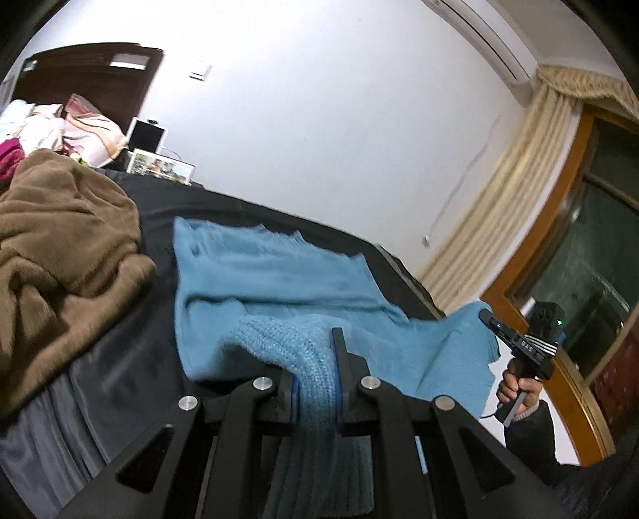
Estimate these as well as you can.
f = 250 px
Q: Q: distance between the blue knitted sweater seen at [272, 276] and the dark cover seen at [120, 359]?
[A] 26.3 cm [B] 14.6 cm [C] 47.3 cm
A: [A]
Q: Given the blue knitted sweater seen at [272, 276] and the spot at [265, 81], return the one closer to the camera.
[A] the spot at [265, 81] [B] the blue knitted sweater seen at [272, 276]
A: [B]
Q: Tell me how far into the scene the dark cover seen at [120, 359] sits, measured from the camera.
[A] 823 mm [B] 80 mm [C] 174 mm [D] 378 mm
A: [C]
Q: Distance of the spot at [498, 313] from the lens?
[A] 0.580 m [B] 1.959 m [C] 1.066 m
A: [C]
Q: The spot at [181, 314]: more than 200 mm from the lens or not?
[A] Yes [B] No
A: [A]
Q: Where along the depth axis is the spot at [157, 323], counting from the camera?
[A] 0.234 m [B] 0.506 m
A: [A]
